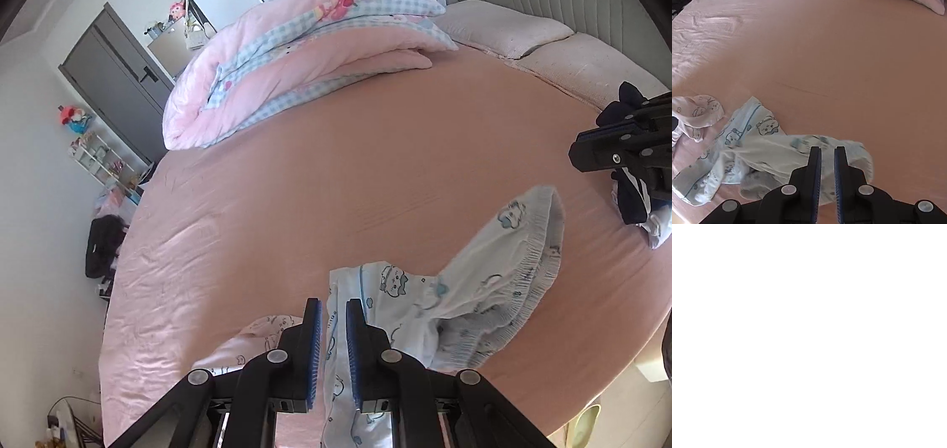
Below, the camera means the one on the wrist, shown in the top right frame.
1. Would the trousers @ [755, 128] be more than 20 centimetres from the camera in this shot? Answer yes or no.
Yes
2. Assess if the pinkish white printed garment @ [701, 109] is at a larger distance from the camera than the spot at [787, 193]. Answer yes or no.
Yes
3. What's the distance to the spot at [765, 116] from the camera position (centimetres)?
33.7 centimetres
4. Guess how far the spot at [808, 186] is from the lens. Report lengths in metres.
0.085 metres
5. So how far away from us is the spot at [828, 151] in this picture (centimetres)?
20.1 centimetres
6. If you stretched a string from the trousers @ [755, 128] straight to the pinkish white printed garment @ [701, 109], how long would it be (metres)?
0.139 metres
